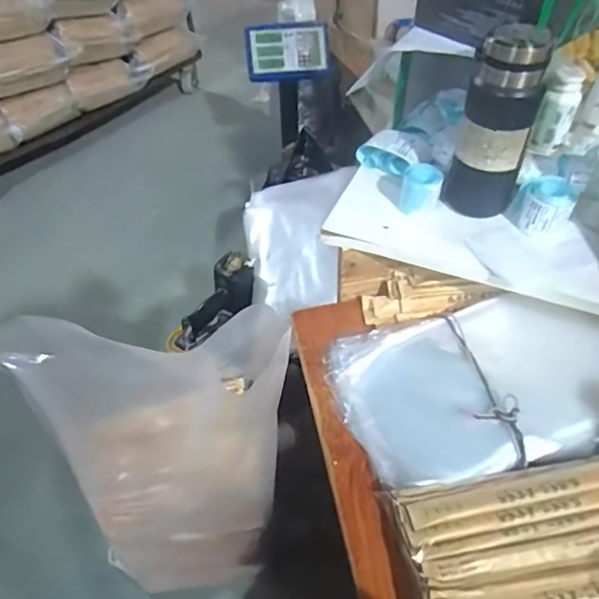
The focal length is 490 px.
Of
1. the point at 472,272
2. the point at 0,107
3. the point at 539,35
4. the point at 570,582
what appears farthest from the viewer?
the point at 0,107

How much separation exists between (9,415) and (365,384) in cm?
101.8

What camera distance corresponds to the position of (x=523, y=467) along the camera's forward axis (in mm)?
516

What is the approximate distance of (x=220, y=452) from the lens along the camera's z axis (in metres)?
0.590

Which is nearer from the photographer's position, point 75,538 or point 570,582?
point 570,582

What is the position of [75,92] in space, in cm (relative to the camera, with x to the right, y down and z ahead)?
(-77.9, -72.1, 170.4)

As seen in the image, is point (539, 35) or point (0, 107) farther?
point (0, 107)

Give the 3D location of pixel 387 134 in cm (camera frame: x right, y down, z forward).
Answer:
(12.5, -23.5, 69.9)

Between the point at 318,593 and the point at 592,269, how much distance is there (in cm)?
79.0

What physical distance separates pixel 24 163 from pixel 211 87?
2.850 ft

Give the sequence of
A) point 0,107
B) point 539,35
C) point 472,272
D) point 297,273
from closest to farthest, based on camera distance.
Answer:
point 539,35 < point 472,272 < point 297,273 < point 0,107

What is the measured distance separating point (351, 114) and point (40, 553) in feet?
5.062

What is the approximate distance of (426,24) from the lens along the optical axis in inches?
24.50

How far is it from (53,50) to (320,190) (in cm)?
116.6

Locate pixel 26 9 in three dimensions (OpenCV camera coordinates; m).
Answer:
(-0.851, -0.905, 1.526)

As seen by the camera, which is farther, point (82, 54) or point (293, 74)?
point (82, 54)

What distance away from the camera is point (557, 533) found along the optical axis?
18.04 inches

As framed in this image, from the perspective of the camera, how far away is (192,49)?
2013mm

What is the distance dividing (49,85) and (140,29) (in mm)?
382

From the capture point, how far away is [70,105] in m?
1.719

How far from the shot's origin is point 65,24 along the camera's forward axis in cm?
162.7

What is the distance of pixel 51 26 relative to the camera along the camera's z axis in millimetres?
1598

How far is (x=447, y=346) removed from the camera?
23.44 inches
